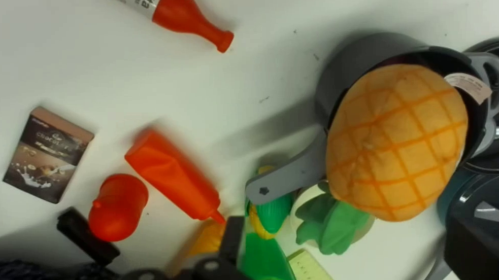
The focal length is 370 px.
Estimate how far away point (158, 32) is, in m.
0.296
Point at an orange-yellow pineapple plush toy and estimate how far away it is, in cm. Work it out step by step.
Location: (397, 133)
Edge pixels: (363, 211), (428, 69)
Apparent size = √((428 − 363)² + (211 − 69)²) = 156 px
True size ≈ 9.1 cm
Depth = focal length × true size ÷ apparent size = 370 × 9.1 ÷ 156 = 21.6 cm
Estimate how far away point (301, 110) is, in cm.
34.0
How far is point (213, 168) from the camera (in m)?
0.361
